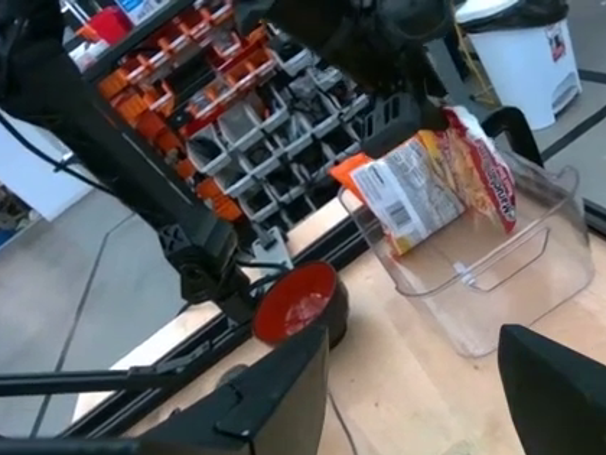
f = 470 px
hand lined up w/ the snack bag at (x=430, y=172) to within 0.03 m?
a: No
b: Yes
a
